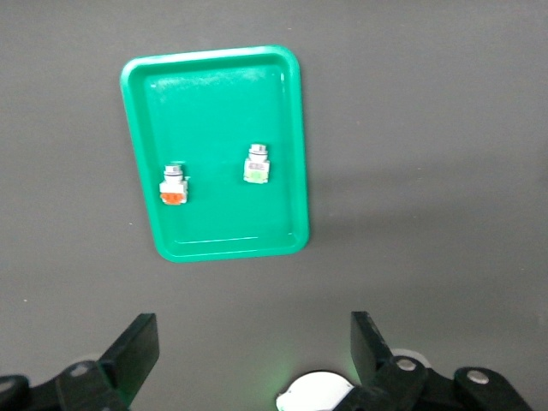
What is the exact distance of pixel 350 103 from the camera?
1.728 feet

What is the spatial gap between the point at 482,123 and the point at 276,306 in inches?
19.02

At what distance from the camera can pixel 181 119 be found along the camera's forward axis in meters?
0.532

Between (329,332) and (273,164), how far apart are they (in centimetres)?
35.9

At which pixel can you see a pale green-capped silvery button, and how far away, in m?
(256,164), 0.526 m

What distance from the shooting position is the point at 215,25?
489mm

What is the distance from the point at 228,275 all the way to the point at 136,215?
19.7cm

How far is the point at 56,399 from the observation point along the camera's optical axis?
3.86 inches

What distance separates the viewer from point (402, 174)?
1.849 ft

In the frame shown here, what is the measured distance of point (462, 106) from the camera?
0.528 metres

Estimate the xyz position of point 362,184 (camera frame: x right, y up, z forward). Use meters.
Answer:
(0.147, 0.042, 0.569)

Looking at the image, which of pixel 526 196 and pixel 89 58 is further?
pixel 526 196

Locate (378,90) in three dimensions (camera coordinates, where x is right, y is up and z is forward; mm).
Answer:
(160, 187, 521)

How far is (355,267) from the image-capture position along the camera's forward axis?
2.034 feet

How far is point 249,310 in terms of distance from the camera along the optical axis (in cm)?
64.9

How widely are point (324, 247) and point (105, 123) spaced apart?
425mm

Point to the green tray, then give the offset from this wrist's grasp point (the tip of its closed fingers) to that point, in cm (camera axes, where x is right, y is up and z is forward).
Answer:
(215,112), offset (-8.7, 21.6, 36.5)

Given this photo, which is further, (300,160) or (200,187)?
(200,187)

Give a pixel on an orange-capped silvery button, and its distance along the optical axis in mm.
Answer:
(174,187), 541 mm

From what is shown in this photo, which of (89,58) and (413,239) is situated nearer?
(89,58)
